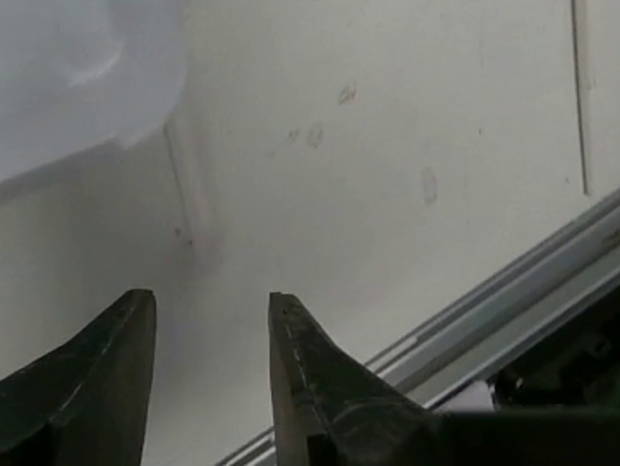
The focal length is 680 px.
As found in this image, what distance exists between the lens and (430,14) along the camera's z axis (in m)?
0.21

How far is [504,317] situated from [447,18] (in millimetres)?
142

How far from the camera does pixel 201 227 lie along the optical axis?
7.92 inches

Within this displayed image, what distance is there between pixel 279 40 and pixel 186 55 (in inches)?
1.06

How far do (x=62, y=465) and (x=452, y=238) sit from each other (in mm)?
205

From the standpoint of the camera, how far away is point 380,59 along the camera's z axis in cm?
20.5

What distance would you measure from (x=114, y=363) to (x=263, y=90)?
0.11m

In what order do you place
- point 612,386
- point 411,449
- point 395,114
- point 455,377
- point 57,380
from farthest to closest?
point 612,386 → point 455,377 → point 395,114 → point 57,380 → point 411,449

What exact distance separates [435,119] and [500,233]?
64mm

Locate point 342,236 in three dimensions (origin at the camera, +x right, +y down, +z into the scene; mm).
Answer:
(11, 1, 230)

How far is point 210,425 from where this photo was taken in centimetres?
24.1

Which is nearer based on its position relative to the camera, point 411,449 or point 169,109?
point 411,449

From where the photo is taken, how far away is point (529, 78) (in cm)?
23.7

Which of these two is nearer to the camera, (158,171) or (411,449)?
(411,449)

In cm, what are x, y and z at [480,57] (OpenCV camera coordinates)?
(5.4, -5.6, 22.2)

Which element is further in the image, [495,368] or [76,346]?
[495,368]

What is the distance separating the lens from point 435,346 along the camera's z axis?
0.932 feet

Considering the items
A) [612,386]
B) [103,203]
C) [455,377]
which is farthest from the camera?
[612,386]

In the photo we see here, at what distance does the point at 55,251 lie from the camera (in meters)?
0.18

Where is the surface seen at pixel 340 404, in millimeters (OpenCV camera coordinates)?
(4, 21, 85)

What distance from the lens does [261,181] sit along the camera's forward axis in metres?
0.20

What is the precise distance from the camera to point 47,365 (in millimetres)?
97

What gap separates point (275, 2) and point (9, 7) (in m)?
0.07
